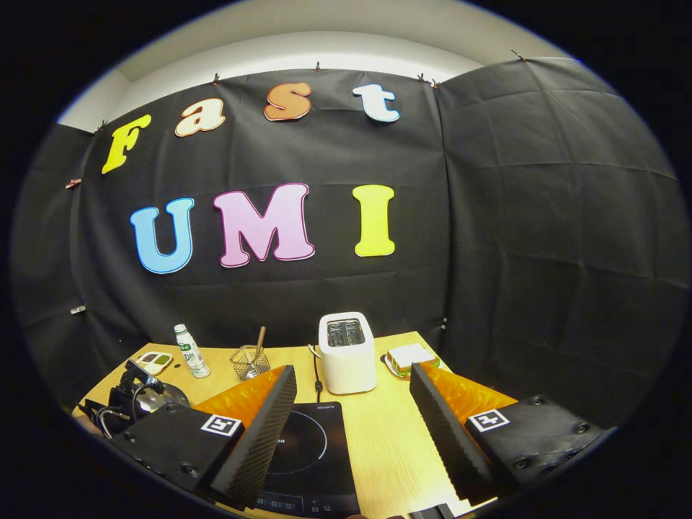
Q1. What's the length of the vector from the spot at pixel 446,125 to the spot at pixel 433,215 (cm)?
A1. I'd say 62.1 centimetres.

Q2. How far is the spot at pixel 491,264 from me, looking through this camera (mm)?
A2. Maybe 874 millimetres.

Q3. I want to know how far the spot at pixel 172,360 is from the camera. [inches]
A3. It's 24.2 inches away.

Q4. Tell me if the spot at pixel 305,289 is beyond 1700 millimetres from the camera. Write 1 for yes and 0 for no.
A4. 0

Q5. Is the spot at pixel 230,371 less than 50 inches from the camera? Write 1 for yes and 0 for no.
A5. 1

